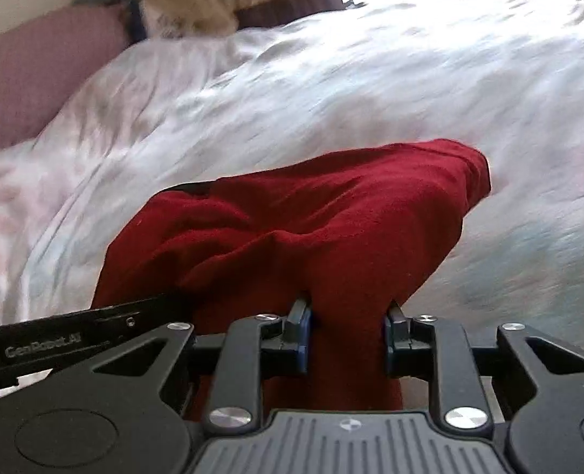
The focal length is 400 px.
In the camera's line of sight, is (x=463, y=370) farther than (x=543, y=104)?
No

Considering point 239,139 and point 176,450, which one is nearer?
point 176,450

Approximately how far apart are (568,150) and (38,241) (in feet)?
2.908

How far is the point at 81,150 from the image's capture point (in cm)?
92.0

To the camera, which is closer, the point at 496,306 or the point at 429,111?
the point at 496,306

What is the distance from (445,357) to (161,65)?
1.344 metres

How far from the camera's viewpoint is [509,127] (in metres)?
0.467

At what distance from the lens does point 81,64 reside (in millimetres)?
1243

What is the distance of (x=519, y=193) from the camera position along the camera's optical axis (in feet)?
1.216

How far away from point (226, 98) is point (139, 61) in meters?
0.490

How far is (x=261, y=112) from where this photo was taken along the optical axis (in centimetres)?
77.7

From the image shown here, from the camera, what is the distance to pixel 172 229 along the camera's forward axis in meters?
0.197

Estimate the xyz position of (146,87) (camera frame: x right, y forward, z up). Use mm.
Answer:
(-459, 1114, 444)

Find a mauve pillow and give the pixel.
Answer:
(8, 83)

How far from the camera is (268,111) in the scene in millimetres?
773

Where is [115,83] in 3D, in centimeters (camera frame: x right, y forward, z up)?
(-56.0, 108.7, 45.5)

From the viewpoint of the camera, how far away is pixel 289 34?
4.178ft

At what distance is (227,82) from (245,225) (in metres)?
1.008
